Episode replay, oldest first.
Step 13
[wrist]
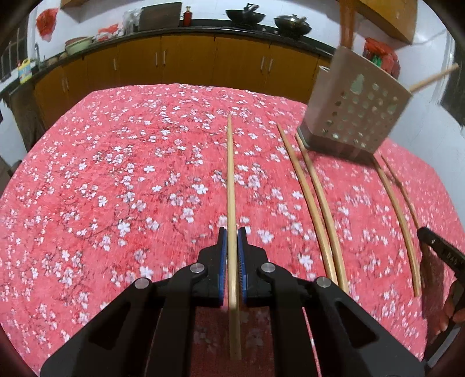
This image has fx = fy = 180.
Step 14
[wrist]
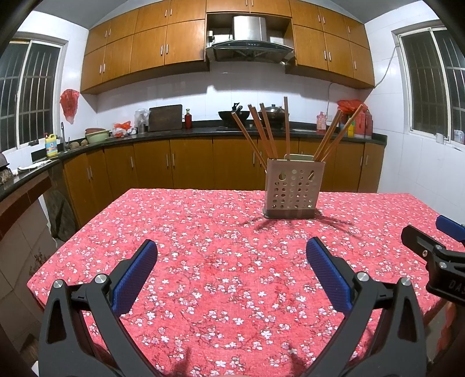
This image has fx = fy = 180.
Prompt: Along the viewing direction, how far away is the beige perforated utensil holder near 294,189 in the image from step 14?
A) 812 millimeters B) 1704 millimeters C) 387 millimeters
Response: C

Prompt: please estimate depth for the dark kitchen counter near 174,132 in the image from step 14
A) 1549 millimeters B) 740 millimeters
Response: A

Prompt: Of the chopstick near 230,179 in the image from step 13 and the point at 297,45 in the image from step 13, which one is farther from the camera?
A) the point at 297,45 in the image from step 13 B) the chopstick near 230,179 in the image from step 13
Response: A

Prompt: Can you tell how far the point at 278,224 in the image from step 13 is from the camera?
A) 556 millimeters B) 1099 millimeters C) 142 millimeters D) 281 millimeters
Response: C

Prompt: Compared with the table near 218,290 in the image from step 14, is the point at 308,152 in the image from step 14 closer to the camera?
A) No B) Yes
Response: A

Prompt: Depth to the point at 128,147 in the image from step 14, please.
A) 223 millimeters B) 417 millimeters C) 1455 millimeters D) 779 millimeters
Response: C

